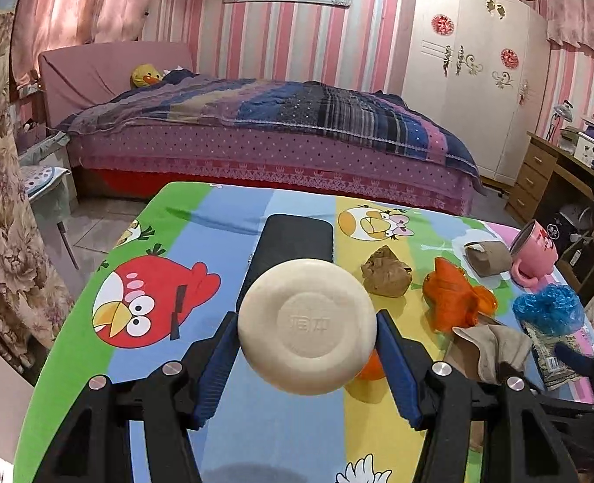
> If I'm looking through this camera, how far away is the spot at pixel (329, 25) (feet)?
6.9
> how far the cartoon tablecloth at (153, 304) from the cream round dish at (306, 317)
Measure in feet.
0.6
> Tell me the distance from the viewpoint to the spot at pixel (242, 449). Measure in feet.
0.4
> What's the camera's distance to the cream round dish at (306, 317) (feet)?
0.3
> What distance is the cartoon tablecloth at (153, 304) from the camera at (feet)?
0.7
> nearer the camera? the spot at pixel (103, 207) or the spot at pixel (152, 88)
spot at pixel (103, 207)
